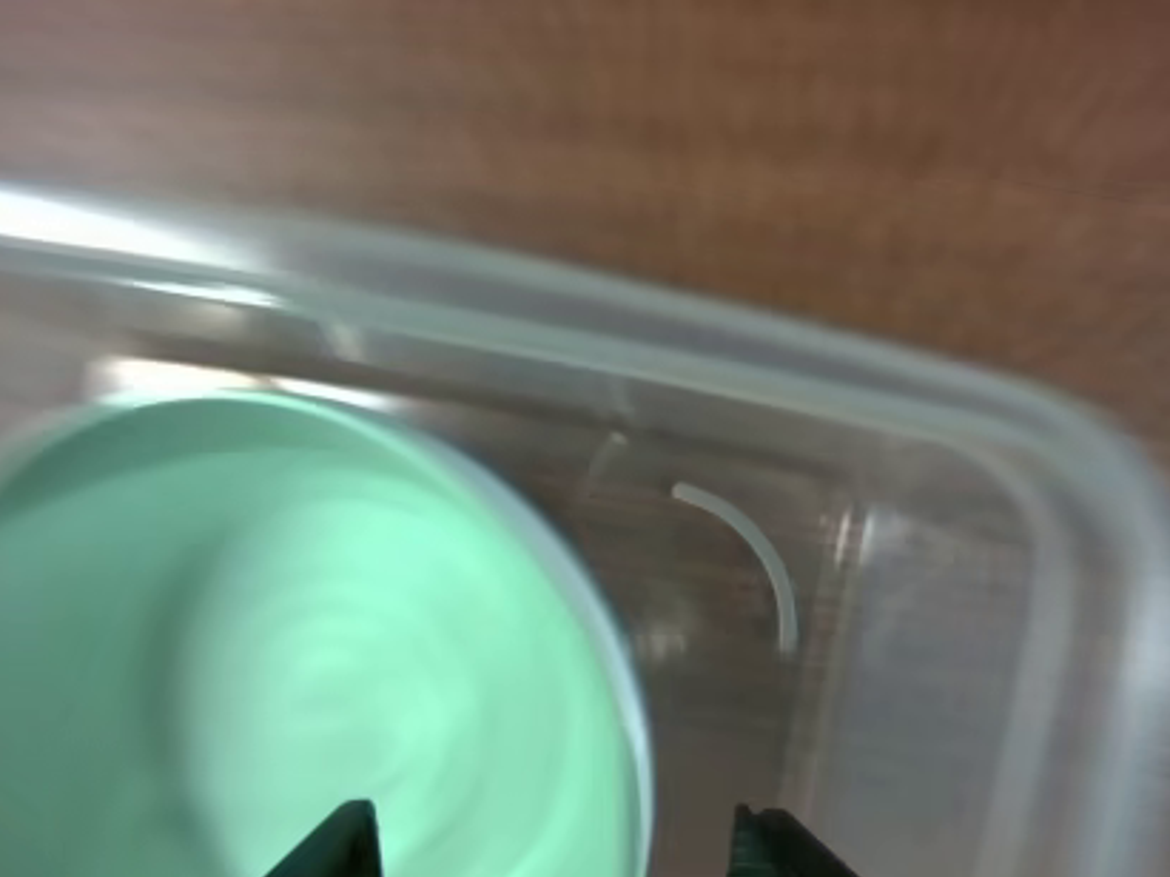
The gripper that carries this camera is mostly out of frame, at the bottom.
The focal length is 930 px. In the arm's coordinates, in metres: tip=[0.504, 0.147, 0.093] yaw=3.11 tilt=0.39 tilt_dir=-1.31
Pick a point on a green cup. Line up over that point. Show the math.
Green cup: at (237, 619)
Going straight down, the gripper lands at: (637, 646)
Error right in the picture ~ -0.080 m
Error up in the picture ~ 0.006 m
Picture right, in the arm's axes = (cos(yaw), sin(yaw)) = (cos(3.11), sin(3.11)) = (-1.000, 0.032)
Picture up, in the arm's axes = (-sin(yaw), cos(yaw)) = (-0.032, -1.000)
Move = error right * picture right + error up * picture up = -0.080 * (-1.000, 0.032) + 0.006 * (-0.032, -1.000) = (0.080, -0.009) m
Target = tip + move = (0.504, 0.147) + (0.080, -0.009) = (0.584, 0.138) m
Distance to move = sqrt(0.080**2 + (-0.009)**2) = 0.081 m
Lined up to begin with (within 0.02 m)? 0.081 >= 0.02, so no
